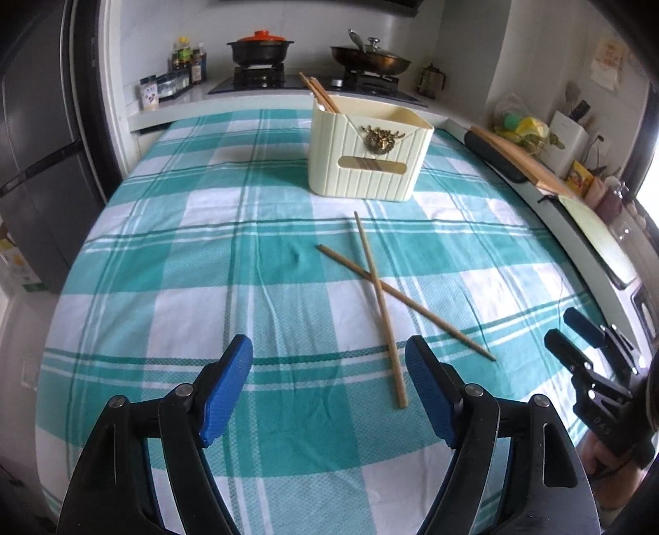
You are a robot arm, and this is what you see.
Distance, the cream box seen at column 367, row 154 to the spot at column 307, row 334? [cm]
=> The distance is about 23.7cm.
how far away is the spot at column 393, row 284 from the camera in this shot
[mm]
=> 266mm, roughly.
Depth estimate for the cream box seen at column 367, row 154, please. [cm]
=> It's roughly 30.4cm from the lens.
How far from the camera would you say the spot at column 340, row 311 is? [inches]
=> 9.4in from the camera.
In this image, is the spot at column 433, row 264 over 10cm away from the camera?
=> Yes.
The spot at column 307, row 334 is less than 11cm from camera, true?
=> No.
